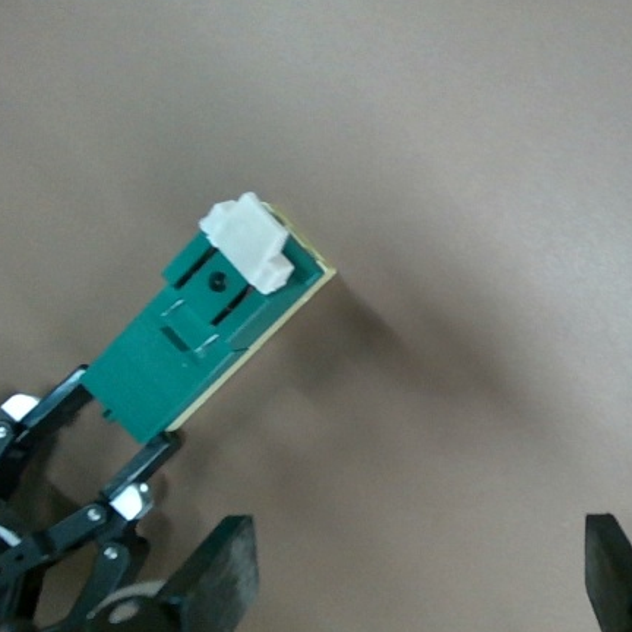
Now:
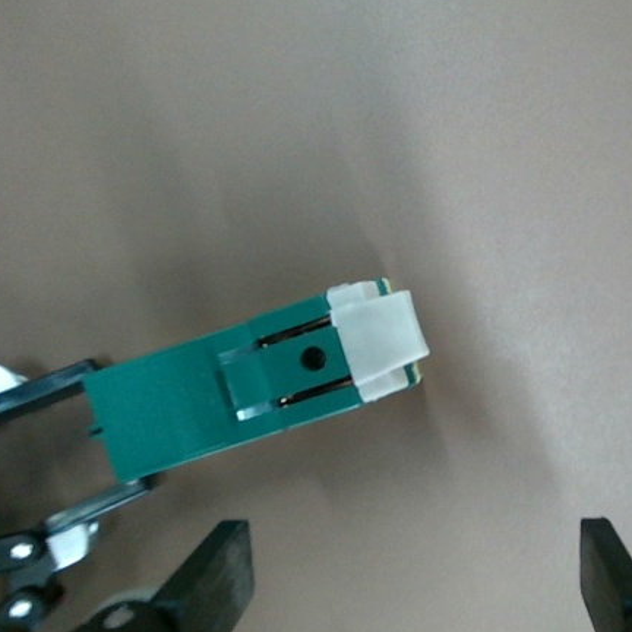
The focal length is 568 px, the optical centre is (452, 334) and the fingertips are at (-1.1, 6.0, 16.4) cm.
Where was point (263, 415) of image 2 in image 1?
[211, 344]
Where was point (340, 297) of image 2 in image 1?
[209, 223]
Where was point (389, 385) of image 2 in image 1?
[273, 271]
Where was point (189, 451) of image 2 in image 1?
[176, 399]
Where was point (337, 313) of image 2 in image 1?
[213, 236]
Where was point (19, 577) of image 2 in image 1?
[102, 533]
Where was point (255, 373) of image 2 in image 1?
[188, 314]
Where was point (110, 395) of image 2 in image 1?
[103, 383]
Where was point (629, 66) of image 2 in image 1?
out of view
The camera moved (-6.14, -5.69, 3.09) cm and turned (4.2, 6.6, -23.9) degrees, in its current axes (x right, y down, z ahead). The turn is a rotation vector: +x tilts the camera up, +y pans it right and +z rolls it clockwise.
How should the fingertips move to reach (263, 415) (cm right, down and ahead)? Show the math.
In image 1: (211, 344)
Lens distortion: small
Corrected for the turn = (211, 344) rotated by (-4.2, -6.6, 23.9) degrees = (141, 268)
Disparity in y = 268 - 415 = -147 px
Pixels from centre = 268 - 334 = -66 px
Depth = (focal length × move down - pixels from centre × move ahead) / disparity = (568 × (-5.69) - (-66) × 3.09) / (-147) = (-3231.92 - (-203.94)) / (-147) = -3027.98 / (-147) = 20.6 cm
Right of the camera = (x - centre x) × depth / focal length = (263 - 452) × 20.6 / 568 = -6.9 cm
Down from the camera = (y - centre y) × depth / focal length = (415 - 334) × 20.6 / 568 = 2.9 cm
From the fingertips = (right, down, depth) - fingertips = (-6.9, 2.9, 20.6) - (-1.1, 6.0, 16.4) = (-5.8, -3.1, 4.2) cm
Between the fingers? no
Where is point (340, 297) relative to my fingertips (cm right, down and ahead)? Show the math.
In image 1: (209, 223)
Lens distortion: small
Corrected for the turn = (209, 223) rotated by (-4.2, -6.6, 23.9) degrees = (196, 155)
Disparity in x = 196 - 340 = -144 px
Pixels from centre = 196 - 452 = -256 px
Depth = (focal length × move right - pixels from centre × move ahead) / disparity = (568 × (-6.14) - (-256) × 3.09) / (-144) = (-3487.52 - (-791.04)) / (-144) = -2696.48 / (-144) = 18.7 cm
Right of the camera = (x - centre x) × depth / focal length = (340 - 452) × 18.7 / 568 = -3.7 cm
Down from the camera = (y - centre y) × depth / focal length = (297 - 334) × 18.7 / 568 = -1.2 cm
From the fingertips = (right, down, depth) - fingertips = (-3.7, -1.2, 18.7) - (-1.1, 6.0, 16.4) = (-2.6, -7.2, 2.3) cm
Between the fingers? no
